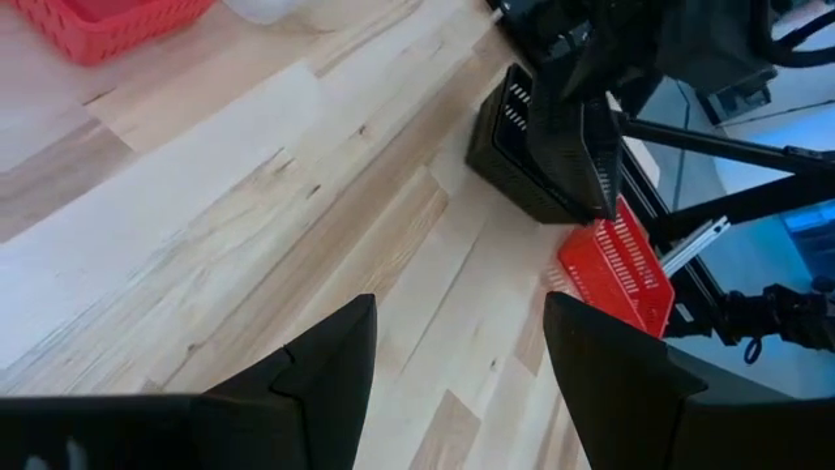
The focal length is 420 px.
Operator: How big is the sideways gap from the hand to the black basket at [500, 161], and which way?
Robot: Looks like 2.6 in right.
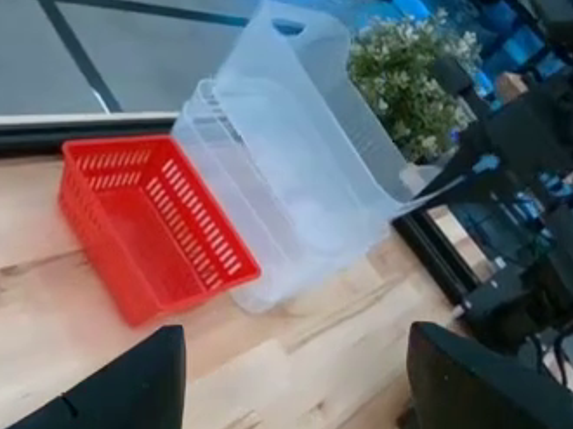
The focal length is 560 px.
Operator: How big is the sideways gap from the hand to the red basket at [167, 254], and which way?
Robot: Looks like 3.2 in left.
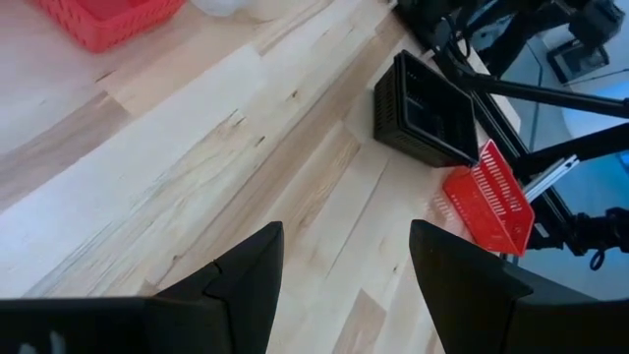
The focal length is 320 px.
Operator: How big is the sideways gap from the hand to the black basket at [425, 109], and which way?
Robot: Looks like 6.2 in right.
